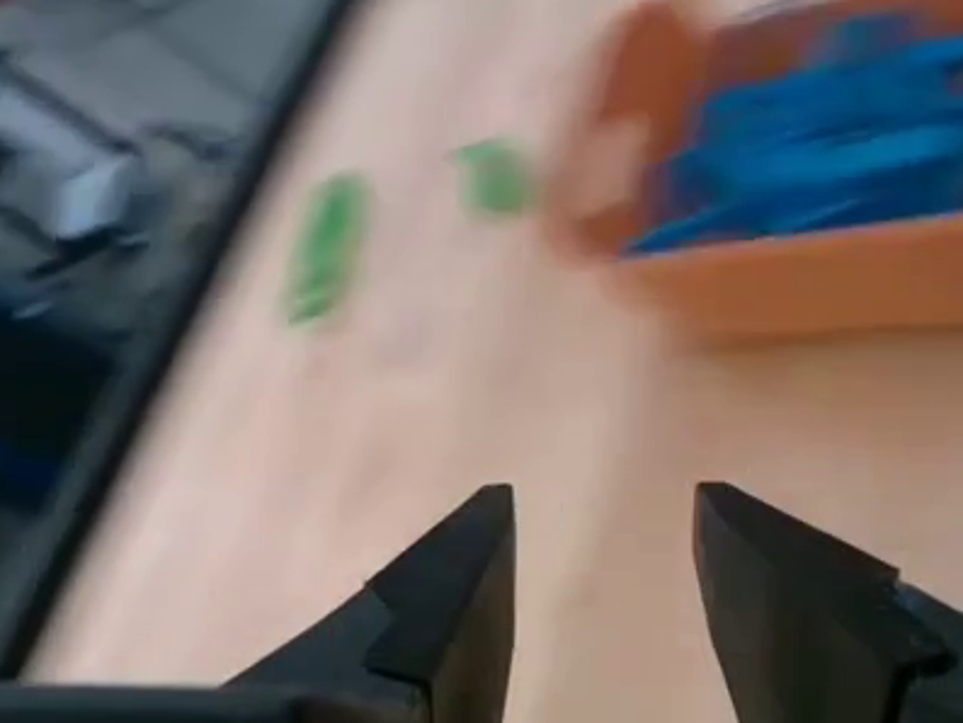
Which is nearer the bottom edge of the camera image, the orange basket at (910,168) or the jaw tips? the jaw tips
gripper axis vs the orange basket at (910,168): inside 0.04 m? no
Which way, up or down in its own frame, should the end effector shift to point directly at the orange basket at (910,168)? up
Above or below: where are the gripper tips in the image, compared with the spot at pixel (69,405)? below
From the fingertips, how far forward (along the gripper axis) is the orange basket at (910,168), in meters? 0.10
